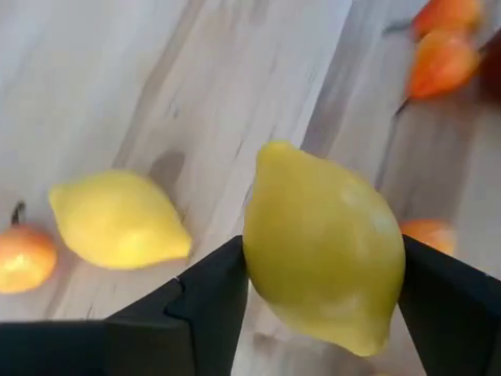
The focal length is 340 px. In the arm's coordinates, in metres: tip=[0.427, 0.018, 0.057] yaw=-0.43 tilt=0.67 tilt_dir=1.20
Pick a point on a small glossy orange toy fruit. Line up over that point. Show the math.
Small glossy orange toy fruit: pixel (13, 261)
Spot straight below the gripper: (325, 244)
Gap right in the picture ~ -0.138 m
Gap up in the picture ~ -0.002 m
Picture right, in the arm's axes = (cos(yaw), sin(yaw)) = (cos(-0.43), sin(-0.43)) = (0.909, -0.417)
Picture up, in the arm's axes = (-sin(yaw), cos(yaw)) = (0.417, 0.909)
Move = gap right * picture right + gap up * picture up = -0.138 * (0.909, -0.417) + (-0.002) * (0.417, 0.909) = (-0.126, 0.056) m
New position = tip + move = (0.427, 0.018) + (-0.126, 0.056) = (0.301, 0.074) m
Length of the move = sqrt((-0.126)**2 + 0.056**2) = 0.138 m
Lined up before moving (within 0.02 m)? 0.138 >= 0.02, so no
